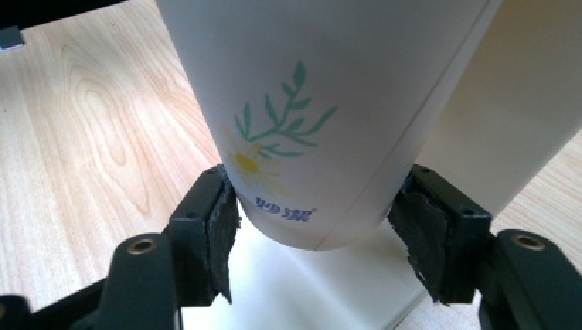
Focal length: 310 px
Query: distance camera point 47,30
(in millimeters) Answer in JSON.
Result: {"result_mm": 335}
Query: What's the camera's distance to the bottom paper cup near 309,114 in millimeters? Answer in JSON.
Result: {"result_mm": 51}
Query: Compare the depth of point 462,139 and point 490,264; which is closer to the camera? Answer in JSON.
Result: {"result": "point 490,264"}
